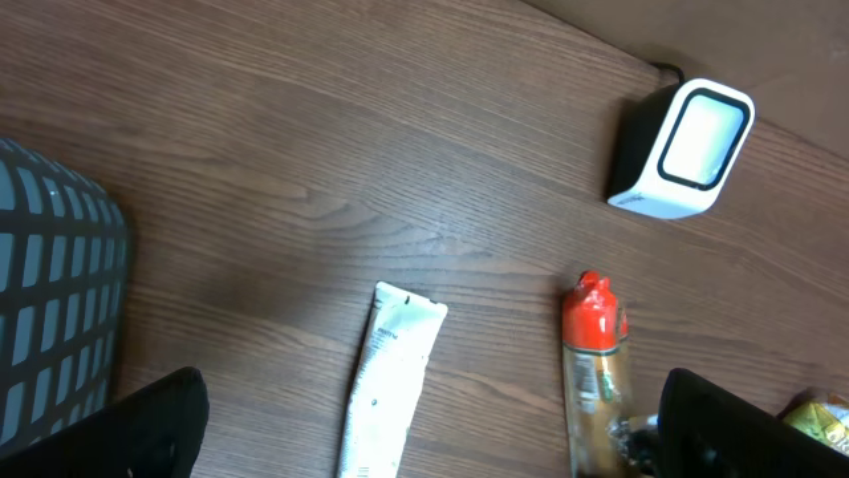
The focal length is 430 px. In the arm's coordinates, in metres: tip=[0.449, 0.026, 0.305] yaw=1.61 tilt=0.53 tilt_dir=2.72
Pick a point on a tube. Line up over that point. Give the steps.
Tube: at (405, 323)
Spot straight below the gripper: (341, 282)
Offset right in the picture ≈ 0.056 m
Offset up in the picture ≈ -0.036 m
Picture right, in the arm's axes = (cos(yaw), sin(yaw)) = (cos(1.61), sin(1.61)) = (-0.039, 0.999)
Picture up, in the arm's axes = (-sin(yaw), cos(yaw)) = (-0.999, -0.039)
Move = offset right × picture right + offset up × picture up = 0.056 × (-0.039, 0.999) + (-0.036) × (-0.999, -0.039) = (0.034, 0.057) m
Target = tip + move = (0.449, 0.026) + (0.034, 0.057) = (0.483, 0.083) m
Length of the move = √(0.034² + 0.057²) = 0.066 m
Lined up before the move (within 0.02 m)? 0.066 ≥ 0.02, so no
